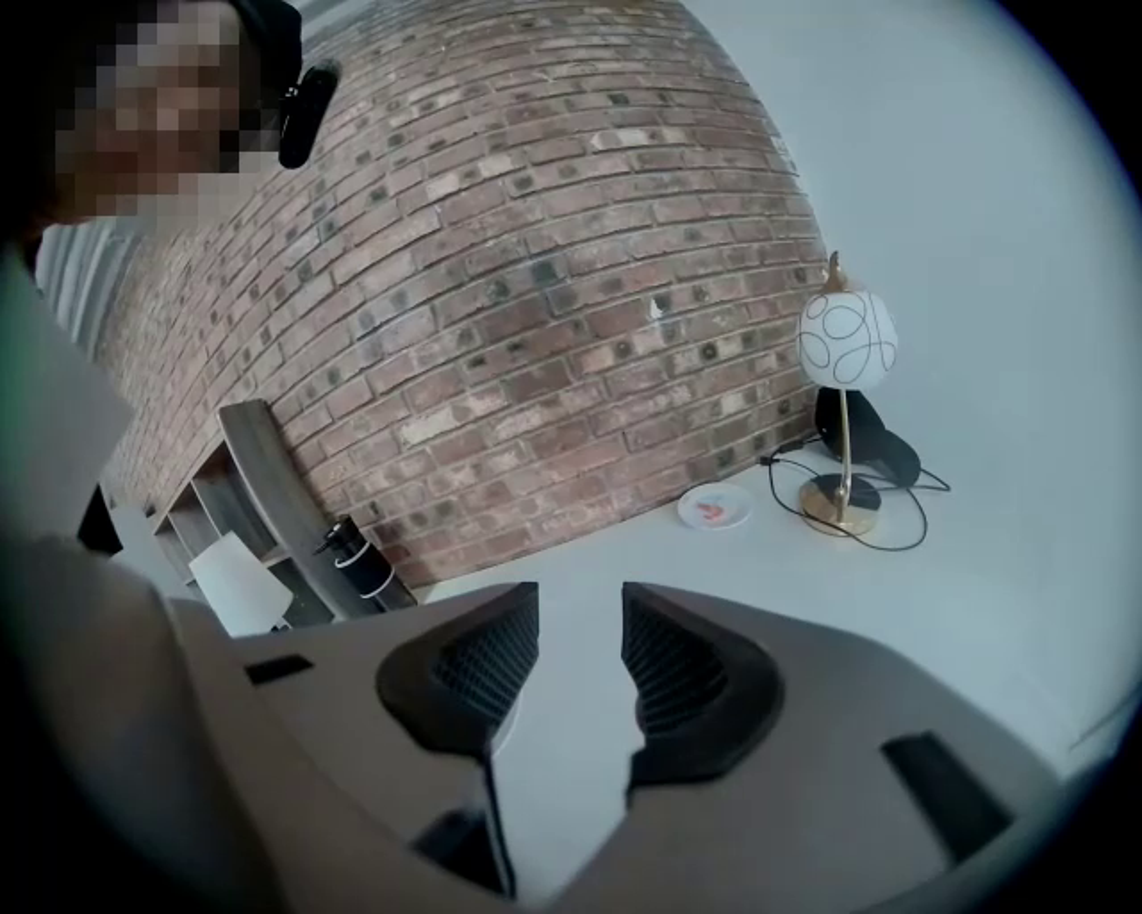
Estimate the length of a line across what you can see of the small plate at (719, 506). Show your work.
Physical size ≈ 14.8 cm
Edge pixels: (678, 506), (752, 506)
Size in pixels = 752 − 678 = 74 px
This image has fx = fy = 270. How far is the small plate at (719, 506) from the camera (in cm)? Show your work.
Depth = focal length × physical size ÷ size in pixels = 270 × 14.8 ÷ 74 = 54.0 cm
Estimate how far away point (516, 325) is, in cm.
44.2
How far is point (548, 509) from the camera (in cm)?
55.8
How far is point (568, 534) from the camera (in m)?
0.58
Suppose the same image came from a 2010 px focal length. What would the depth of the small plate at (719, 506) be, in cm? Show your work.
Depth = focal length × physical size ÷ size in pixels = 2010 × 14.8 ÷ 74 = 402.0 cm
